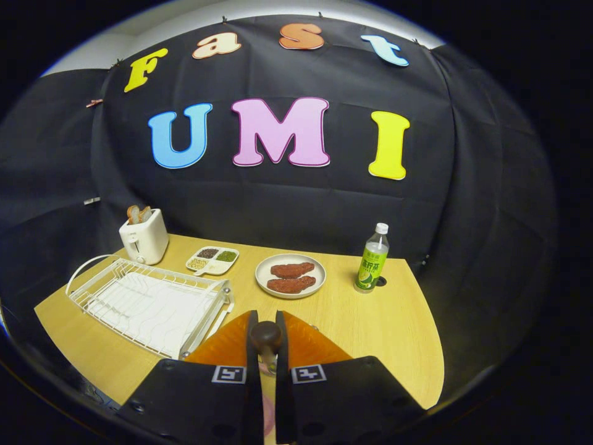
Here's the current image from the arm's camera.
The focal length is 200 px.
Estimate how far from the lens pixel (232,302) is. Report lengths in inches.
About 17.8 inches

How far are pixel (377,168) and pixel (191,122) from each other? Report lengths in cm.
About 73.4 centimetres

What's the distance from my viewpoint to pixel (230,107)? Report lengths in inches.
About 23.7 inches

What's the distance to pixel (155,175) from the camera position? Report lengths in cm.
About 71.5 centimetres

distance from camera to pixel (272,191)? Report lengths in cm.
About 72.9 centimetres

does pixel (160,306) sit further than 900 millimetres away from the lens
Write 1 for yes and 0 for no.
0

